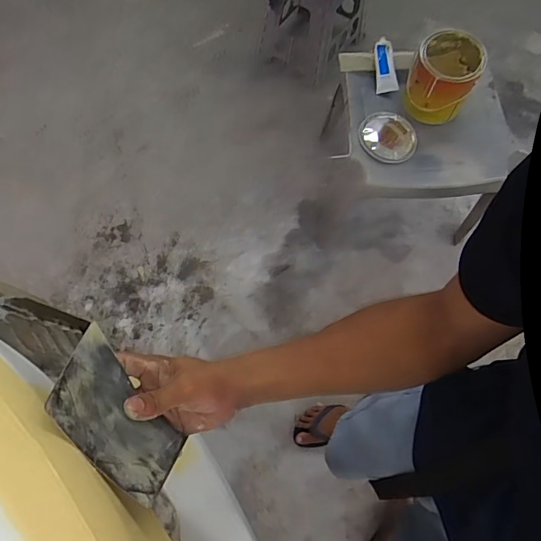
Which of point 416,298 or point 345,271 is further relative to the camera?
point 345,271

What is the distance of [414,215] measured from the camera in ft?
5.22

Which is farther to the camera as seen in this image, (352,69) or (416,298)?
(352,69)

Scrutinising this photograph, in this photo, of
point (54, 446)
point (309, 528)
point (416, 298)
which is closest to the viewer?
point (54, 446)

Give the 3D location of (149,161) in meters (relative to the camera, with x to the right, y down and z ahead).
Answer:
(-0.438, -0.395, 1.622)

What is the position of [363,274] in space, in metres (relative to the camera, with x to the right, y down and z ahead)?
(0.324, 0.015, 1.564)

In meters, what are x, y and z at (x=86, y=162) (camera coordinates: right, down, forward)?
(-0.658, -0.385, 1.599)

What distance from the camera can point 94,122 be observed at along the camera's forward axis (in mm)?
1672

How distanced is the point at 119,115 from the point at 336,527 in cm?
160.9

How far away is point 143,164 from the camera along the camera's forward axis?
5.316 ft

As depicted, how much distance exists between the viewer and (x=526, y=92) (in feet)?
5.86

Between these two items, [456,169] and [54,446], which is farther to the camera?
[456,169]

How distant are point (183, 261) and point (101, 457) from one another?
4.007 feet

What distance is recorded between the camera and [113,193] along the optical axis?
158.5cm

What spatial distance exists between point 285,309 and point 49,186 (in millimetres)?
936

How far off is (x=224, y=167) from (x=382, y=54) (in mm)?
694

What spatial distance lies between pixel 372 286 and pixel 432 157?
53.6 cm

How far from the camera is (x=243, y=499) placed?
1.34 meters

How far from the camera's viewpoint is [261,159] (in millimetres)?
1721

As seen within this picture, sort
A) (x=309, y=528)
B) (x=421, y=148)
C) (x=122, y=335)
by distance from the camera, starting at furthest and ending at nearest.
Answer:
(x=122, y=335) → (x=309, y=528) → (x=421, y=148)

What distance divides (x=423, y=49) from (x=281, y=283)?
79.7 cm

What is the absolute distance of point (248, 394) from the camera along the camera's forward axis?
0.45 metres

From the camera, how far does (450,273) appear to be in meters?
1.58
